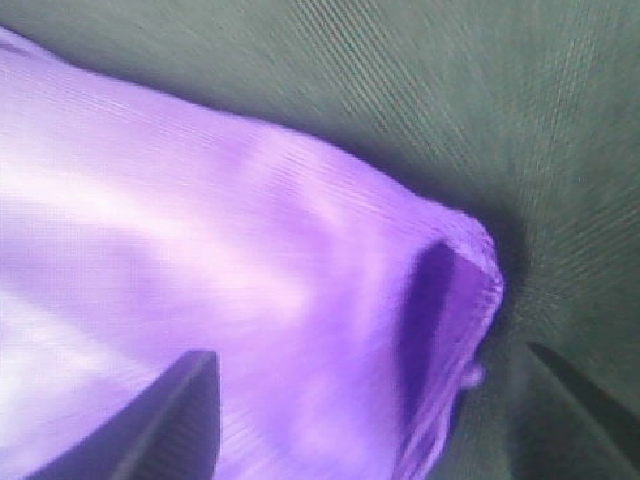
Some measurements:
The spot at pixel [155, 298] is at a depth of 176 mm.
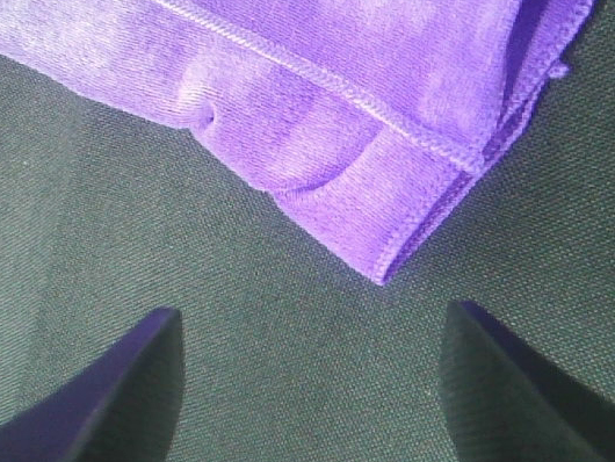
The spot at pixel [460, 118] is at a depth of 174 mm.
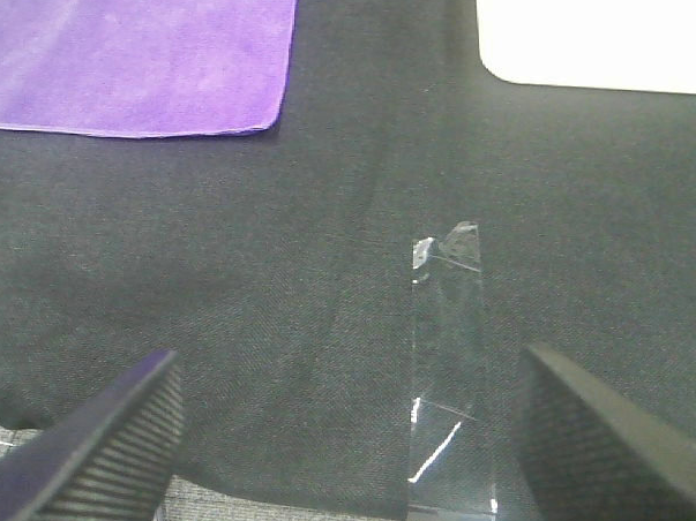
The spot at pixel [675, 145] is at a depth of 437 mm.
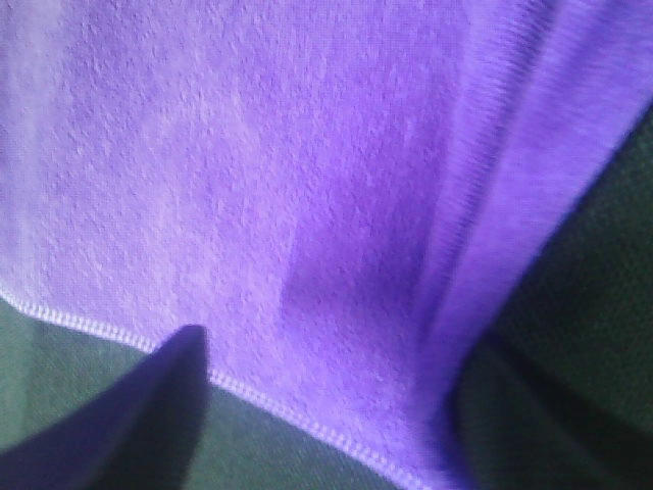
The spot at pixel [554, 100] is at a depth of 104 mm.
